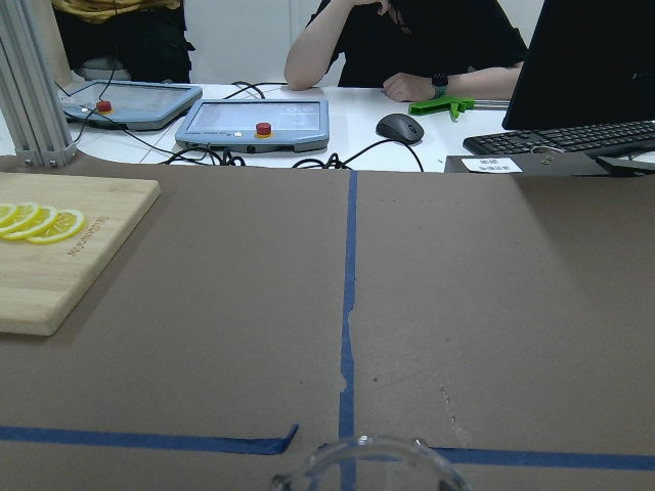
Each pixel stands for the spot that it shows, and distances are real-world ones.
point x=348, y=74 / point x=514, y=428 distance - 113.4 centimetres
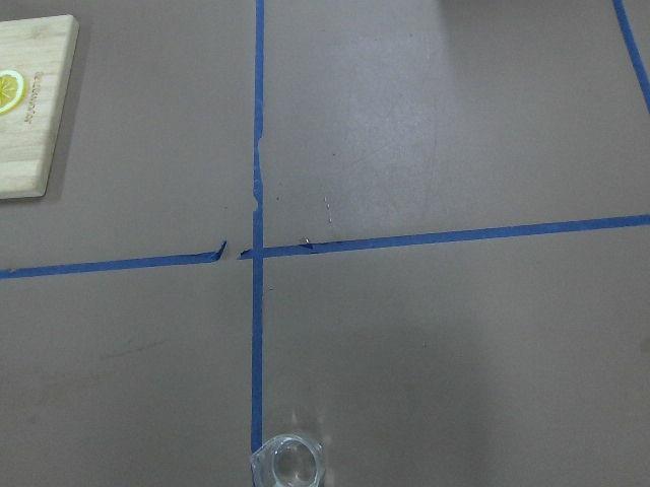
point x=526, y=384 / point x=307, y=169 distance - 28.6 centimetres
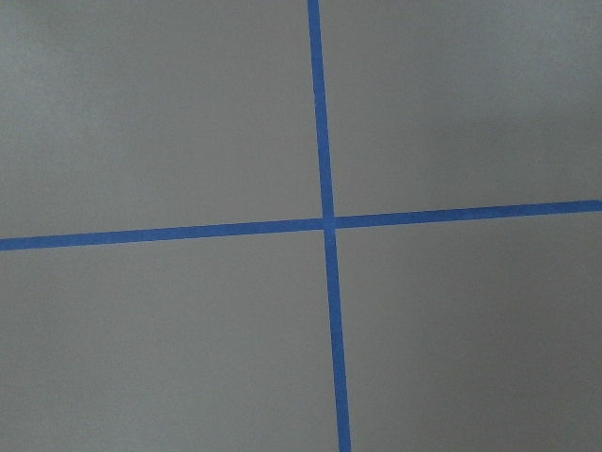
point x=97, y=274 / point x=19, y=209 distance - 8.9 centimetres
